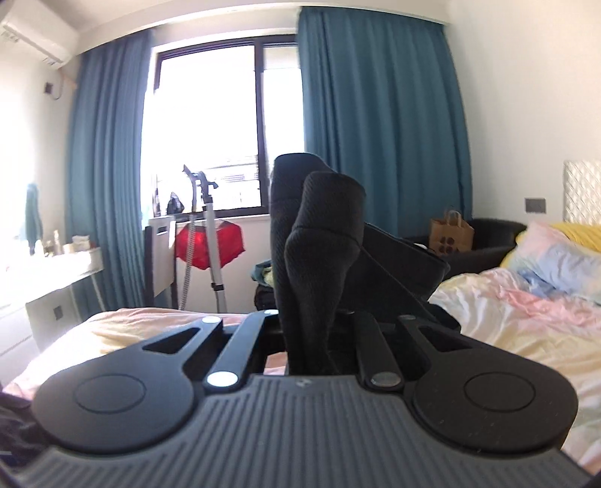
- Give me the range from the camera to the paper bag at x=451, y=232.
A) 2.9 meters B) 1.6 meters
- B
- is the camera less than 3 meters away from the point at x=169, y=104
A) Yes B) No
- A
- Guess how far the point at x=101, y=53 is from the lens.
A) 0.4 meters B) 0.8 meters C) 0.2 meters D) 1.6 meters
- D
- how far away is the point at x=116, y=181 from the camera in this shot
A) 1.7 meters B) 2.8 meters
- A
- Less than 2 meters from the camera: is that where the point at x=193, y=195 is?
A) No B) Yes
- B
